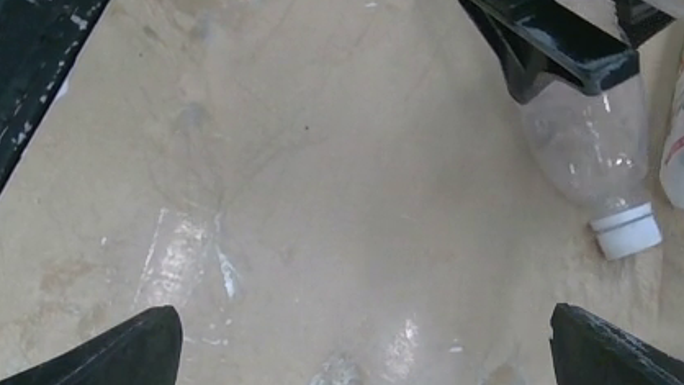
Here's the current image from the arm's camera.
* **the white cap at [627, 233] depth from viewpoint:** 13 in
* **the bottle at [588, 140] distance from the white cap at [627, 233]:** 3 in
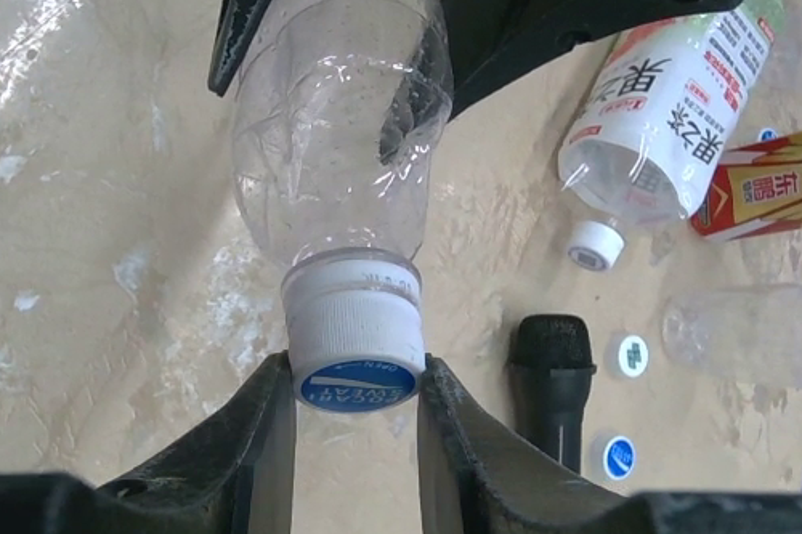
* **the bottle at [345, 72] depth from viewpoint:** 6 in
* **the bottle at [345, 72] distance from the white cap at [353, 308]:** 2 in
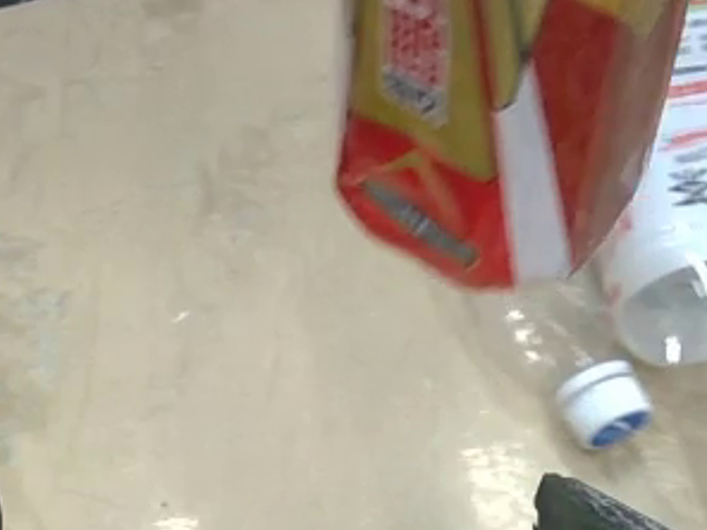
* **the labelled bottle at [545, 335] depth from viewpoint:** 16 in
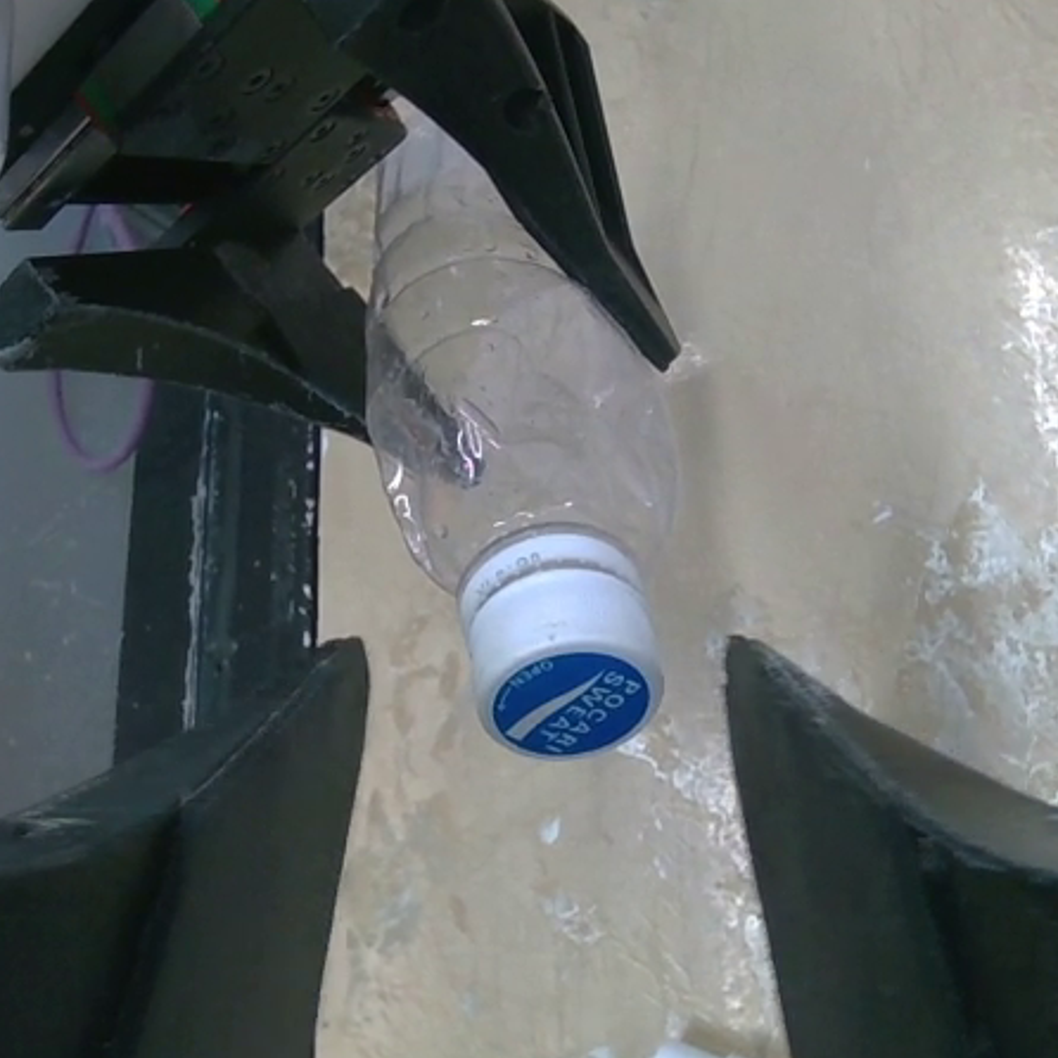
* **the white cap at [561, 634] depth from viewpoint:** 5 in
